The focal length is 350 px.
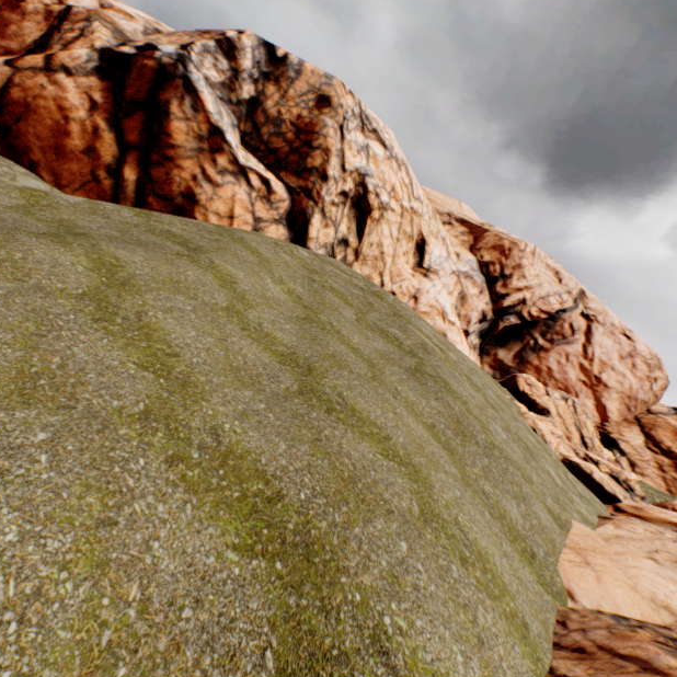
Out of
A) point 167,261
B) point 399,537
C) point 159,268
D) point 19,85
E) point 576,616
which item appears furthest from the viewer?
point 19,85

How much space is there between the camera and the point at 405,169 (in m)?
26.0

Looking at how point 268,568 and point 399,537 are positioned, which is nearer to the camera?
point 268,568

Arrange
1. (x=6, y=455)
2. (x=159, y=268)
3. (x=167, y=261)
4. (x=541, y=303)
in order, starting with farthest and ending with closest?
(x=541, y=303)
(x=167, y=261)
(x=159, y=268)
(x=6, y=455)

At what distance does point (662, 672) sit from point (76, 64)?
93.4 ft

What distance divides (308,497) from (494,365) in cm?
3733

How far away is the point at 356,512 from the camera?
458 centimetres

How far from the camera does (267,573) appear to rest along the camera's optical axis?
350 centimetres

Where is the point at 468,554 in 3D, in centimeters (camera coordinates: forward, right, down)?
(531, 196, 326)

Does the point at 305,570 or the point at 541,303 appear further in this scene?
the point at 541,303

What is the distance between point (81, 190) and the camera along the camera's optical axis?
58.7ft

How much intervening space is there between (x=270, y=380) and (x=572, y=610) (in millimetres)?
7289

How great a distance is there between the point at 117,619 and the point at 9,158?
24.0 meters

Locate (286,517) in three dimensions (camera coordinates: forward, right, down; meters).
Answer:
(4.11, -0.61, 2.10)

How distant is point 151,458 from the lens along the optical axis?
3.96 meters

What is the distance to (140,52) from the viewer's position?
18.0 metres

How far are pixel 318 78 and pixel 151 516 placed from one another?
83.1 feet

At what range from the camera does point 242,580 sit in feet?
11.1

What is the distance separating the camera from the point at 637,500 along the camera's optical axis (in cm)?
1734

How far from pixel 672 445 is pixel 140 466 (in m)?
46.0

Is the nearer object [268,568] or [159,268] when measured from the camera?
[268,568]

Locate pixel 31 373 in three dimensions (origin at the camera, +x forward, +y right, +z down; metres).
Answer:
(4.16, -3.68, 0.41)

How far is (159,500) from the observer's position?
361 cm
